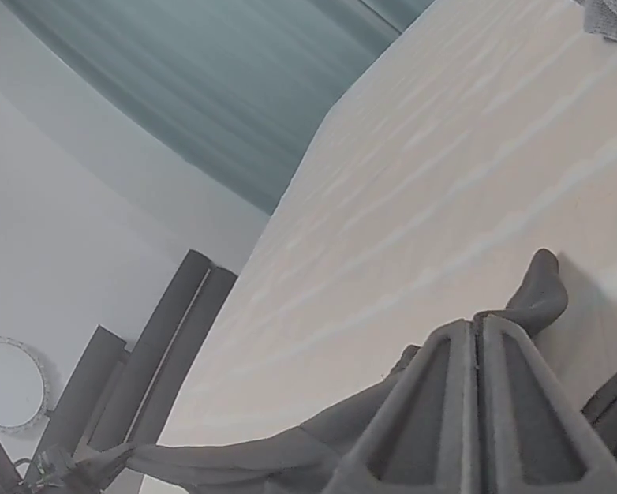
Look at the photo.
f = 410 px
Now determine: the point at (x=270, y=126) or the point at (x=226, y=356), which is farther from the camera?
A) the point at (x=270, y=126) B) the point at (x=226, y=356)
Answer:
A
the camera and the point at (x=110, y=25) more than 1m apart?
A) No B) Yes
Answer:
B
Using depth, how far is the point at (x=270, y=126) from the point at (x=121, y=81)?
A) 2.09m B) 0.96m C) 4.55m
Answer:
B
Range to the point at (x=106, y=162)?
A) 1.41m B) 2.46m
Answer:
B
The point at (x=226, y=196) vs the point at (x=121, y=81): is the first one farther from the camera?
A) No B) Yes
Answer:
B
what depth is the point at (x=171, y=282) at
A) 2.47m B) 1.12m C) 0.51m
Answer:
A
